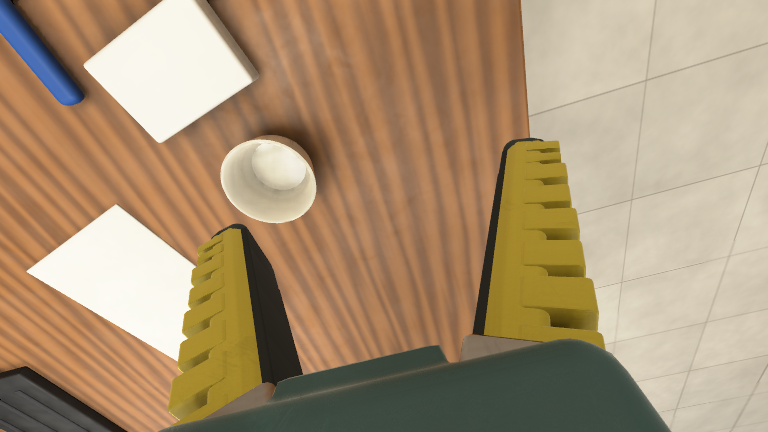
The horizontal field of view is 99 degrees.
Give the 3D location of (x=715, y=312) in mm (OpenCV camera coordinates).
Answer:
(1828, 532, 1813)

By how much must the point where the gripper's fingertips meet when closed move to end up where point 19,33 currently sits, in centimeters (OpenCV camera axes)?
(-33.3, -16.6, 16.2)

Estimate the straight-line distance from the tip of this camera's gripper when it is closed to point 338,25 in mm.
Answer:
267

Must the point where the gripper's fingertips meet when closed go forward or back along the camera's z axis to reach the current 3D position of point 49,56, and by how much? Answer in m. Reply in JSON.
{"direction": "forward", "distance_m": 0.179}

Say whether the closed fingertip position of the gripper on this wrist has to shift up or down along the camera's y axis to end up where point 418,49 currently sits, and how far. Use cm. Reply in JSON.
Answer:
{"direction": "up", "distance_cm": 17.1}

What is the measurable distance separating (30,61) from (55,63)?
0.02 meters

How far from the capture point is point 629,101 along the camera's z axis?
116.5 centimetres

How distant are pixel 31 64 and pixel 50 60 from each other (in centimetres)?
1.6

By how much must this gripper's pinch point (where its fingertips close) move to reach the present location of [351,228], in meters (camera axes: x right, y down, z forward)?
(-0.042, 0.019, 0.316)

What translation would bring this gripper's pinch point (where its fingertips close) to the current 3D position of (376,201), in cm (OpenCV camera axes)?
(-0.7, -1.8, 29.5)

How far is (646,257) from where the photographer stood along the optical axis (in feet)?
5.15

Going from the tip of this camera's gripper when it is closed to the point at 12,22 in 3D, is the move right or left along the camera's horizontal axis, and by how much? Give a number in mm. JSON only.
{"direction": "left", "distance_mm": 334}

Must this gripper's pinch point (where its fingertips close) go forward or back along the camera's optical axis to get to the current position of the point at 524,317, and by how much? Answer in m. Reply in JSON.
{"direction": "back", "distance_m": 0.078}

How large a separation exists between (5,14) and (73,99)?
0.254ft

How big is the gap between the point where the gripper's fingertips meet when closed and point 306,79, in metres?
0.27

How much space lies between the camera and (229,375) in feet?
0.24

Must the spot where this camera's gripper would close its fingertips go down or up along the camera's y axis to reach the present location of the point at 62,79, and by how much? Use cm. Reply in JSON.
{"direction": "up", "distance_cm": 13.4}

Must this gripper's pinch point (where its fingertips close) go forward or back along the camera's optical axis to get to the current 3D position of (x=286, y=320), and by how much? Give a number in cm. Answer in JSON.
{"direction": "back", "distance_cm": 2.3}

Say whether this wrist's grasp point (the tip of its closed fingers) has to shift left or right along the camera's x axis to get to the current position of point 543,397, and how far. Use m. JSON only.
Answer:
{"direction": "right", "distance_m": 0.023}

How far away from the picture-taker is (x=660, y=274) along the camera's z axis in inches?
64.36
